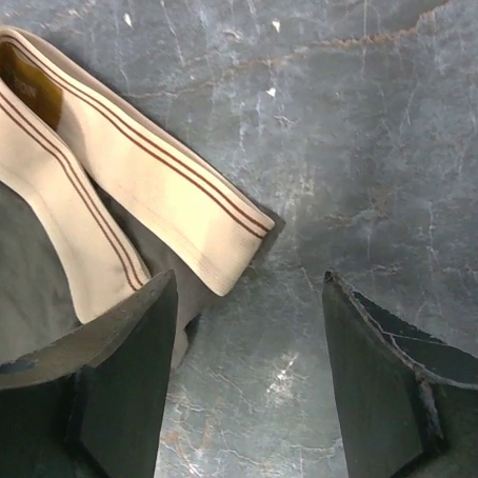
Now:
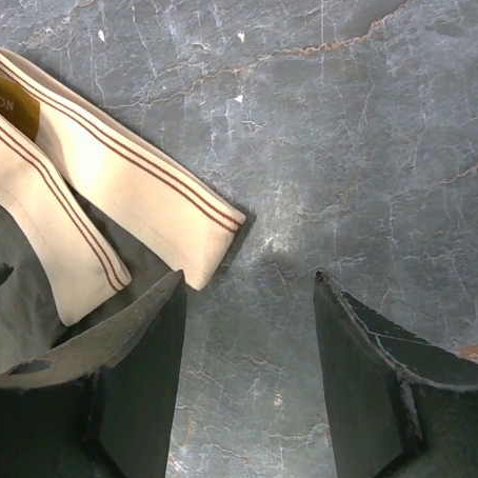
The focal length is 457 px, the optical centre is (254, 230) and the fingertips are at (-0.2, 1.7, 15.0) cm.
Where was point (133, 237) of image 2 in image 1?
[154, 235]
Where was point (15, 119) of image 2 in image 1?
[36, 106]
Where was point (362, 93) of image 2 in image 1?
[406, 91]
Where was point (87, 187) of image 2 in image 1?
[109, 181]
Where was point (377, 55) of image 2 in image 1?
[424, 50]
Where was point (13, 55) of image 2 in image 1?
[36, 39]
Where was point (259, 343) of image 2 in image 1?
[283, 350]
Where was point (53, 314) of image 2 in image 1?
[70, 309]
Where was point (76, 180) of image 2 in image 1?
[97, 173]
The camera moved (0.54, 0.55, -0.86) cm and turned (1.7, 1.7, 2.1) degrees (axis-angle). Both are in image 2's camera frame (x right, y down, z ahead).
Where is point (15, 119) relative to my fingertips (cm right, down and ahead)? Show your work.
Same point in image 1: (36, 106)
Lens distortion: small
Without the rotation = (36, 106) rotated by (-1.7, -1.7, -2.1) degrees = (17, 127)
Shift in y = 127 - 119 = 8 px, too small to triangulate
Depth ≈ 21.6 cm
Right of the camera = (x - centre x) · depth / focal length = (15 - 254) · 21.6 / 457 = -11.3 cm
Down from the camera = (y - centre y) · depth / focal length = (119 - 230) · 21.6 / 457 = -5.2 cm
From the fingertips = (right, down, depth) - fingertips = (-11.3, -5.2, 21.6) - (-0.2, 1.7, 15.0) = (-11.1, -6.9, 6.6) cm
Between the fingers? no
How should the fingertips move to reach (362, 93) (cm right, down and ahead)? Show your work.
Same point in image 1: (406, 91)
Lens distortion: small
Without the rotation = (406, 91) rotated by (-1.7, -1.7, -2.1) degrees = (385, 102)
Shift in x = 385 - 362 = 23 px
Pixels from centre = 385 - 254 = 131 px
Depth = (focal length · move right - pixels from centre · move ahead) / shift = (457 · 0.54 - 131 · (-0.86)) / 23 = (246.78 - (-112.66)) / 23 = 359.44 / 23 = 15.6 cm
Right of the camera = (x - centre x) · depth / focal length = (362 - 254) · 15.6 / 457 = 3.7 cm
Down from the camera = (y - centre y) · depth / focal length = (93 - 230) · 15.6 / 457 = -4.7 cm
From the fingertips = (right, down, depth) - fingertips = (3.7, -4.7, 15.6) - (-0.2, 1.7, 15.0) = (3.9, -6.4, 0.6) cm
Between the fingers? no
